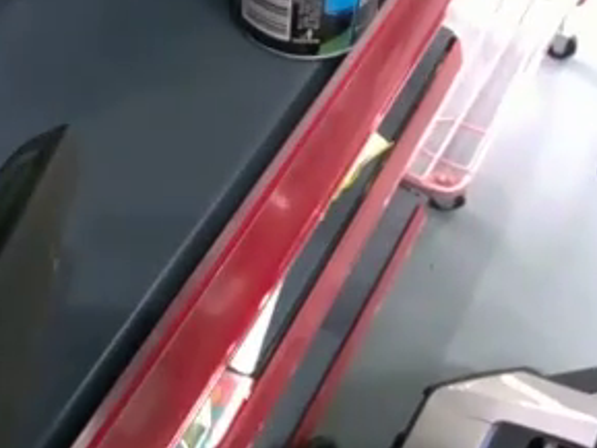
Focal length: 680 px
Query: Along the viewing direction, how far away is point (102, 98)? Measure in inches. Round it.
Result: 11in.
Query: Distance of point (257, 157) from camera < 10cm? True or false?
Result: False.
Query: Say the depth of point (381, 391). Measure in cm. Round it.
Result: 119cm.
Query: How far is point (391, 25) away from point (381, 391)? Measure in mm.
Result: 961mm.
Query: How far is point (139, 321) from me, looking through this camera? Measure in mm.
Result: 239mm.
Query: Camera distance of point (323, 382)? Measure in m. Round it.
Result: 1.08m.
